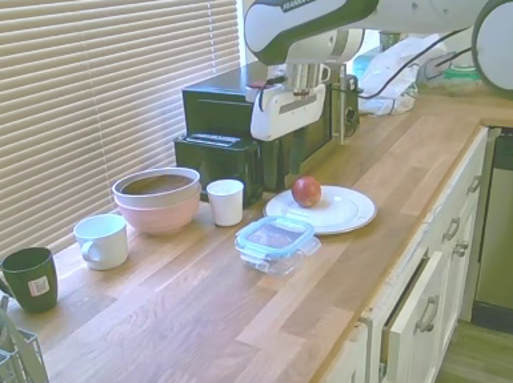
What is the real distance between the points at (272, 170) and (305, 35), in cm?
29.5
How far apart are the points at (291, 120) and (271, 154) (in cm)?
6.6
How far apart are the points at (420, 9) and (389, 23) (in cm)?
3.8
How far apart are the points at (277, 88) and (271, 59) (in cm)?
13.0
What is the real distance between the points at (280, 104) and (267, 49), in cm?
14.1
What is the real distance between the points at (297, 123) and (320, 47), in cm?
19.4
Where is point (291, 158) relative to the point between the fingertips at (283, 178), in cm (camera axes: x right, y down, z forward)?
1.6, -3.9, 2.2
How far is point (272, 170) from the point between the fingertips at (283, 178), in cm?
6.2
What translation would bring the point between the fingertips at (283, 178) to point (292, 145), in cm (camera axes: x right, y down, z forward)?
1.8, -6.2, 1.0
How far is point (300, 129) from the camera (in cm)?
94.8
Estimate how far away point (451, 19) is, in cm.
53.9
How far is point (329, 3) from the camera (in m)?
0.60
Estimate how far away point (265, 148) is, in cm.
88.4
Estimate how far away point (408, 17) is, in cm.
56.1
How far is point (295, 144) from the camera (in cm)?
96.5
